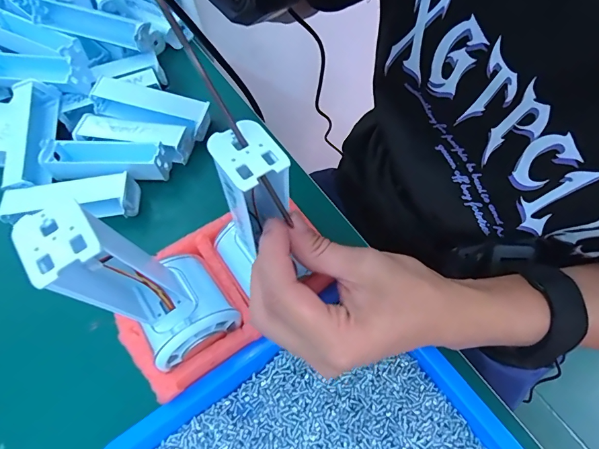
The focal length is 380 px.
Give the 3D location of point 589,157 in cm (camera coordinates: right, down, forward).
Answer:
(16.7, -3.8, 20.3)

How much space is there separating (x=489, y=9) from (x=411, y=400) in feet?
0.815

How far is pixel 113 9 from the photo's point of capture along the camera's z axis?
430 millimetres

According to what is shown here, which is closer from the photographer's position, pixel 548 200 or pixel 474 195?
pixel 548 200

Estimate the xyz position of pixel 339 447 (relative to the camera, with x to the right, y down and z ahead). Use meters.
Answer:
(0.026, 0.141, 0.239)

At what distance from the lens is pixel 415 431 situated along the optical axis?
0.235 meters

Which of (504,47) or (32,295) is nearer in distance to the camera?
(504,47)

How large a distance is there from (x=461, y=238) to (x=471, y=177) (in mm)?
50

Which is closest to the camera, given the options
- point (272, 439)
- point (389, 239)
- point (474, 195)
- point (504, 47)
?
point (504, 47)

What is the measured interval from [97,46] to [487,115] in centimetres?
39.5

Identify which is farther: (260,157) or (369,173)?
(369,173)

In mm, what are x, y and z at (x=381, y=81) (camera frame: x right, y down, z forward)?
(79, -135, 355)

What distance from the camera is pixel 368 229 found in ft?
1.318

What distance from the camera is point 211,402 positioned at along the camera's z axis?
0.861ft

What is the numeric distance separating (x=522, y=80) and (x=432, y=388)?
0.204m

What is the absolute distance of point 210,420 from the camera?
10.13 inches

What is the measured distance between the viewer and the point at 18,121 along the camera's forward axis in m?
0.386

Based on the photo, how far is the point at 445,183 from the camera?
31.9cm

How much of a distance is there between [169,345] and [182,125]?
0.221m

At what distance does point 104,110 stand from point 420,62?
0.296m

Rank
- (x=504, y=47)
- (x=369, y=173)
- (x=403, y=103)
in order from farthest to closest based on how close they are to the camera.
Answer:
(x=369, y=173), (x=403, y=103), (x=504, y=47)

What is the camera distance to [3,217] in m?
0.340

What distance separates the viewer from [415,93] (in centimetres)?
31.5
